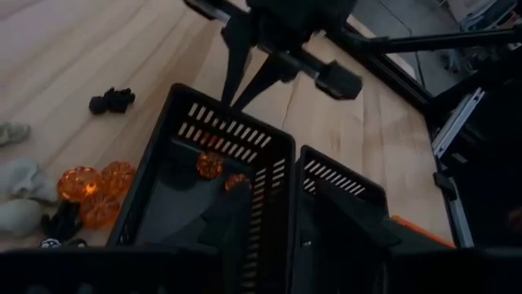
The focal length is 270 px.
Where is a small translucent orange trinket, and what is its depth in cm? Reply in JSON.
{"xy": [80, 183], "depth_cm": 17.4}
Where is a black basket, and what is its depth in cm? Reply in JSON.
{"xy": [200, 126], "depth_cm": 22.9}
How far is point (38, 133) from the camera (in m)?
0.183
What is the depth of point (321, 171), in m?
0.263
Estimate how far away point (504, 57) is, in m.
0.466
